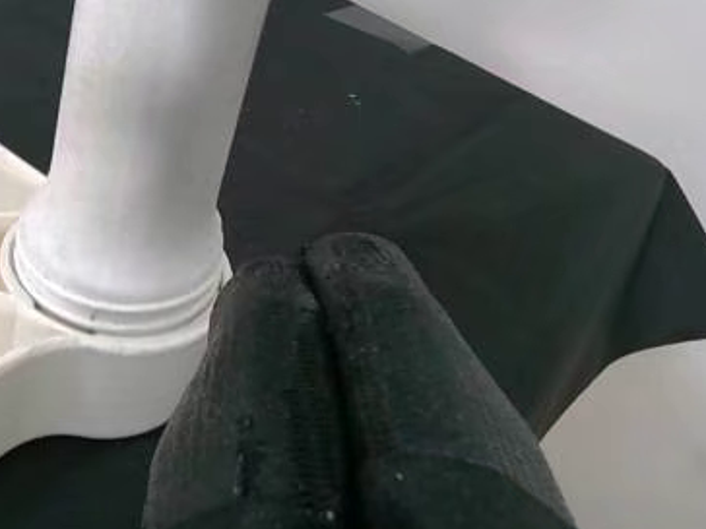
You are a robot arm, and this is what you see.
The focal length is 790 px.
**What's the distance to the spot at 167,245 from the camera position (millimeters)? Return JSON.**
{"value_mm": 181}

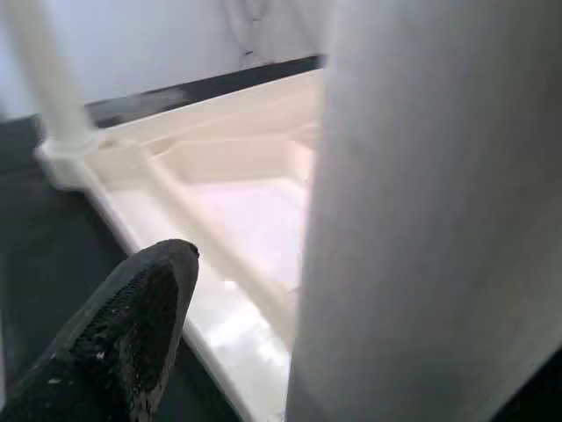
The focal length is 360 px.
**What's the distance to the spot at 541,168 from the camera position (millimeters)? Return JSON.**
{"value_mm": 43}

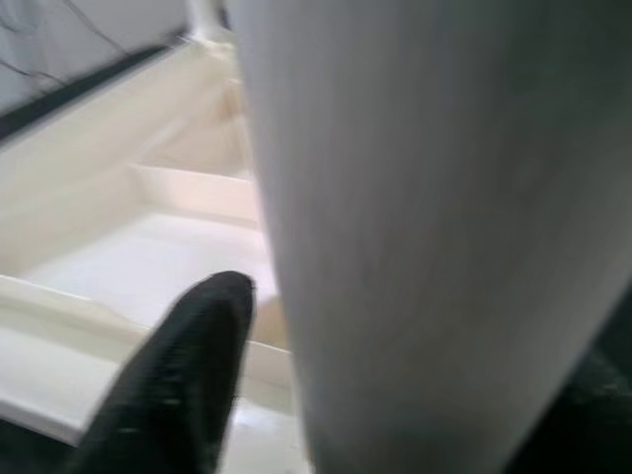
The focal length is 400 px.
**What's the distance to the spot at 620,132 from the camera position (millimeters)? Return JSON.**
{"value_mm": 52}

